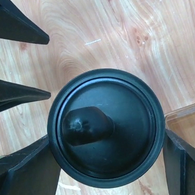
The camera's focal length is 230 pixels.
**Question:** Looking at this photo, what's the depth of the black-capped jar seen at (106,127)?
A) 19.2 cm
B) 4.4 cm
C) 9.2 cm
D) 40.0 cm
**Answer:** C)

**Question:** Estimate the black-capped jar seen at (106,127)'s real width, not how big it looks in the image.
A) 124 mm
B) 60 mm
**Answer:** B)

